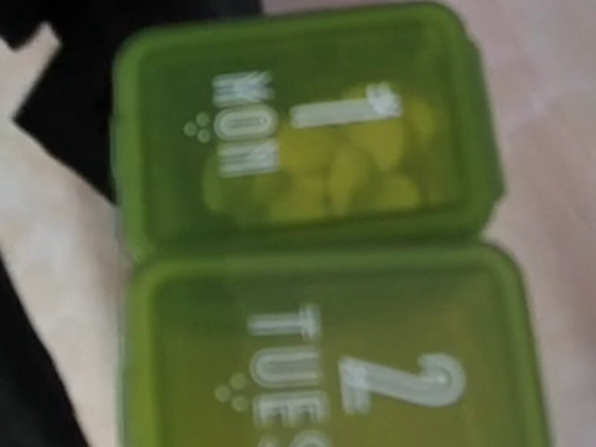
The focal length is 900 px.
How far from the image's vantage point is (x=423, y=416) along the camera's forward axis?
0.269 feet

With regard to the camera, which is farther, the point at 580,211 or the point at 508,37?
the point at 508,37

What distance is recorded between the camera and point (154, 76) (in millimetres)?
99

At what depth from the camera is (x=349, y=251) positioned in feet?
0.28

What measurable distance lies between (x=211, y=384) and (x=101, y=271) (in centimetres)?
14.0

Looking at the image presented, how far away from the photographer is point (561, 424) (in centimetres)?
18.1

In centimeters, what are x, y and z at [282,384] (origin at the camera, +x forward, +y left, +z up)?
(8.2, 0.1, -1.5)

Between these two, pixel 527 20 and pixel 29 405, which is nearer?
pixel 29 405

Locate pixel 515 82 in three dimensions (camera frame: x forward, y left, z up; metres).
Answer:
(0.218, -0.054, 0.035)

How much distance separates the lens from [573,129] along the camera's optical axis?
8.26 inches

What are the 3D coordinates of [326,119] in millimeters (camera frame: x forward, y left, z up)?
(95, -3, 11)

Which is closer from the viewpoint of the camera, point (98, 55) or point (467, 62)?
point (467, 62)

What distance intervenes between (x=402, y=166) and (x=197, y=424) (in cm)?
3.3

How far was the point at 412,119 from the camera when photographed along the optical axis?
0.311ft

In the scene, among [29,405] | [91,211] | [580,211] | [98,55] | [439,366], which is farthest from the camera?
[91,211]

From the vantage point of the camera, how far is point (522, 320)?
0.284 feet

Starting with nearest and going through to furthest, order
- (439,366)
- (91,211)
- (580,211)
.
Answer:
1. (439,366)
2. (580,211)
3. (91,211)

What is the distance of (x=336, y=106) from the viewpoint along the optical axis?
0.10 metres

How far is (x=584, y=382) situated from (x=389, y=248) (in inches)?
4.45

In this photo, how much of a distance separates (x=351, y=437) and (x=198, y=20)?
10.3 cm

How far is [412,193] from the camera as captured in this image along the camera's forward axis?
9.2cm
